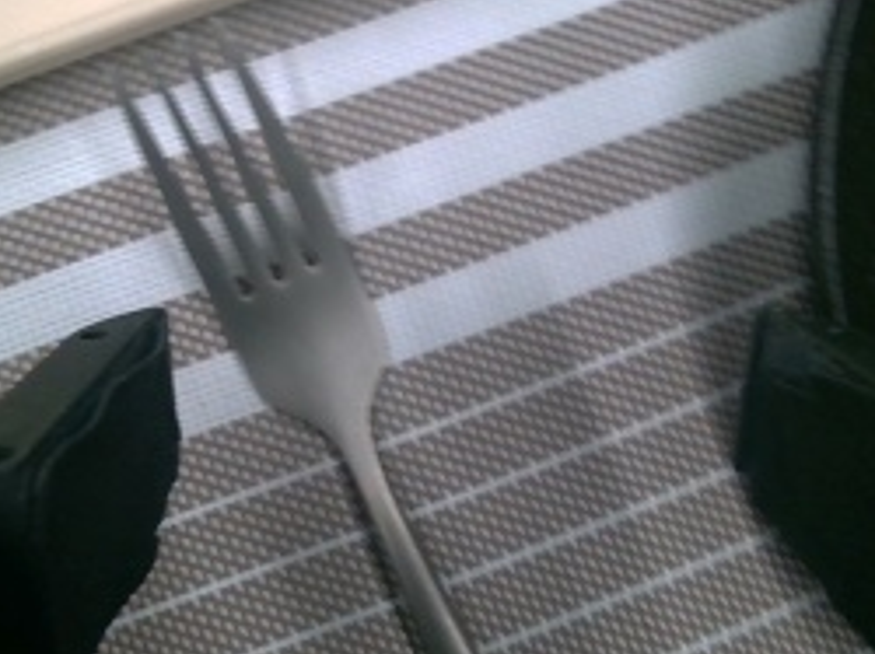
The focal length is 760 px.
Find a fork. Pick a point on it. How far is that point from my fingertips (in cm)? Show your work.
Where the fingertips would meet: pixel (451, 348), depth ≈ 11.2 cm
Fork: pixel (302, 327), depth ≈ 12.6 cm
Ahead = object depth - fingertip depth = 12.6 - 11.2 = 1.4 cm
Right of the fingertips ≈ -2.3 cm
Down from the fingertips ≈ -0.3 cm
Distance = sqrt(ahead^2 + right^2 + down^2) = sqrt(1.4^2 + (-2.3)^2 + (-0.3)^2) = 2.7 cm
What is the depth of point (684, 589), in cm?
12.9
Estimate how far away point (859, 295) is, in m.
0.112
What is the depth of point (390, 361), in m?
0.128
